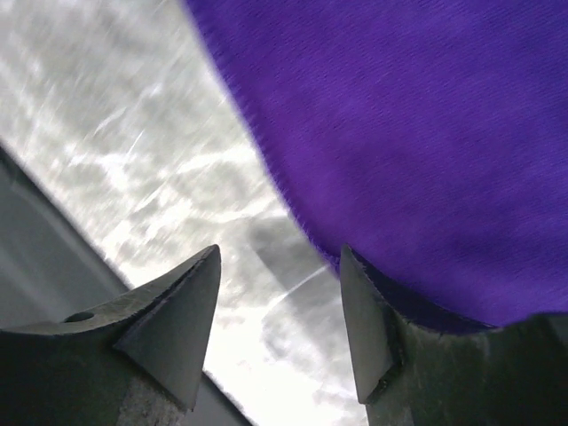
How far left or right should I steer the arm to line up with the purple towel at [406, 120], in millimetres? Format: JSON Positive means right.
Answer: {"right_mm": 47}
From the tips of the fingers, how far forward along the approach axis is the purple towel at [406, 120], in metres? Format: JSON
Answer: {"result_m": 0.026}
